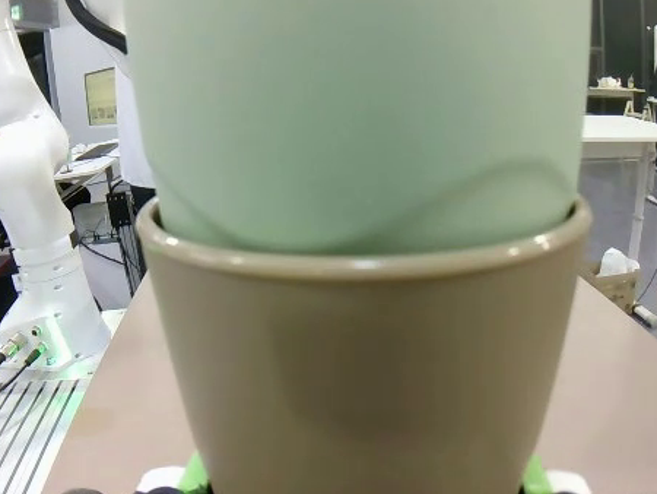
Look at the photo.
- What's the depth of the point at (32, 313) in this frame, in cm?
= 80.4
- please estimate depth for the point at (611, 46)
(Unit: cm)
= 467.2
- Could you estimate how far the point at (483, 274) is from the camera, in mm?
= 64
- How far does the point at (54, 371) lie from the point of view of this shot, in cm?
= 79.9
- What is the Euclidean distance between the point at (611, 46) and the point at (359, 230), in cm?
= 581.5
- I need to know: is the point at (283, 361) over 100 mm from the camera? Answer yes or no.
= no
